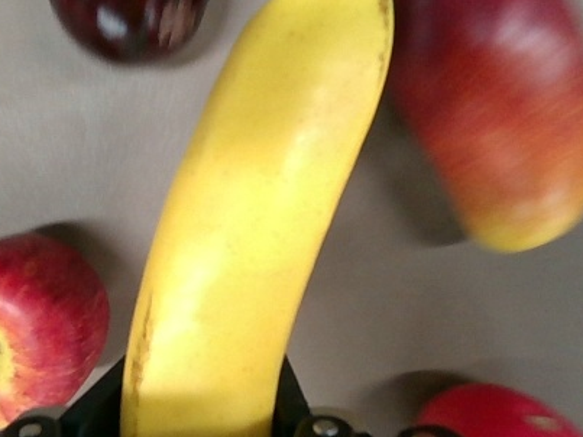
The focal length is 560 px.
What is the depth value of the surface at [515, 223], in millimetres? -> 208 millimetres, roughly.
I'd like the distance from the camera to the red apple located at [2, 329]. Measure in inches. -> Somewhere near 7.6 inches.
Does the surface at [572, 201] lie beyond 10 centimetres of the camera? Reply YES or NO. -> YES
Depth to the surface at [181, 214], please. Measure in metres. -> Around 0.118 metres.
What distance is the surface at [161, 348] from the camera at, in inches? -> 4.7 inches.
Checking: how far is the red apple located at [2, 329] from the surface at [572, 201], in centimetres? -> Approximately 20.4 centimetres.
